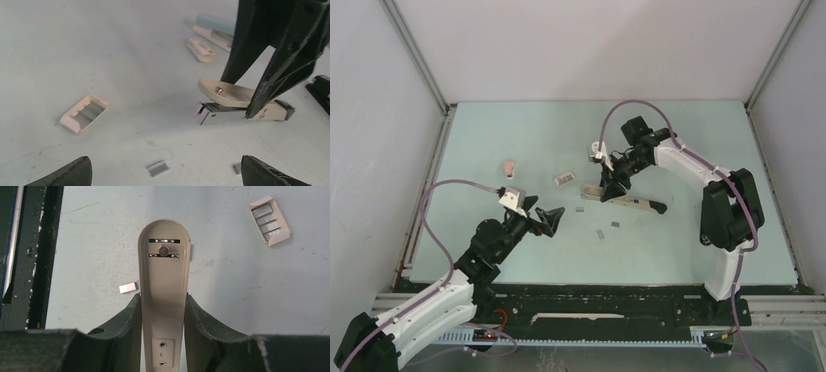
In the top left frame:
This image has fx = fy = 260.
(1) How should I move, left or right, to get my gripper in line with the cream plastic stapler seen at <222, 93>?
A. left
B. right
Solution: B
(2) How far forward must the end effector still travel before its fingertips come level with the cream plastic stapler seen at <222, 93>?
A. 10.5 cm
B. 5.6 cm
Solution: A
